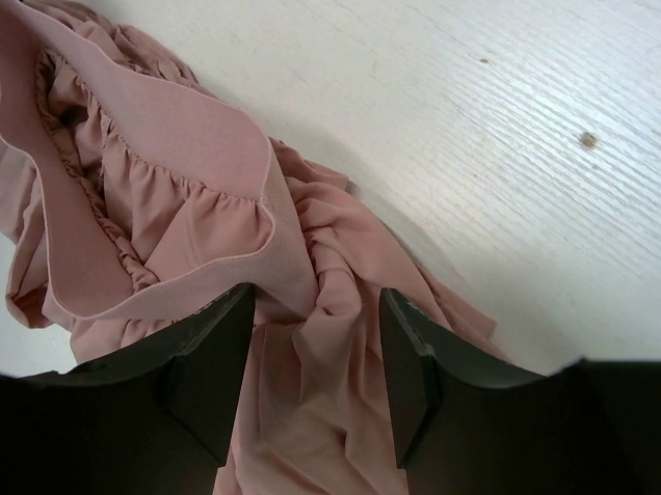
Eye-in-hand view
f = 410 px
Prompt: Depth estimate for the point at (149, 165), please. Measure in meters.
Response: approximately 0.202 m

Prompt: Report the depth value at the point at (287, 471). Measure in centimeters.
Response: approximately 17.6 cm

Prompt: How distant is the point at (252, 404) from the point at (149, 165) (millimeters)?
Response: approximately 126 mm

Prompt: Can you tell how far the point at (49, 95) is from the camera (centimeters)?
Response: approximately 23.4 cm

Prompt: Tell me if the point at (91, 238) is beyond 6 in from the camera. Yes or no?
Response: yes

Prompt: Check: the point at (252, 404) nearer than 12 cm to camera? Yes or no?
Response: no

